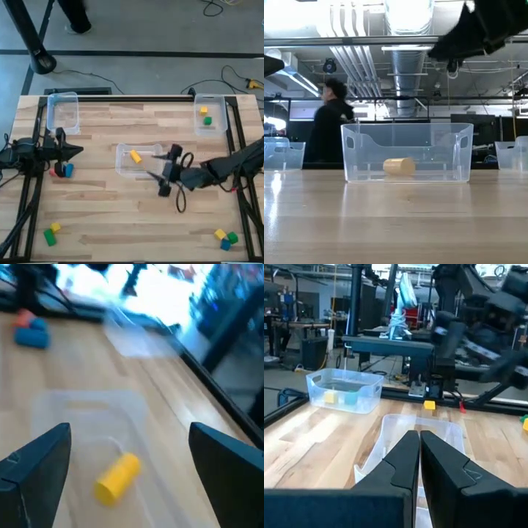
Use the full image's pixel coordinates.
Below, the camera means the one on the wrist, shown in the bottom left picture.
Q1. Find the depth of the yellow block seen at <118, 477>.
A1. ~10.6 inches

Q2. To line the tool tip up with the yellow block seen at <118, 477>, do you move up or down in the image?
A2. down

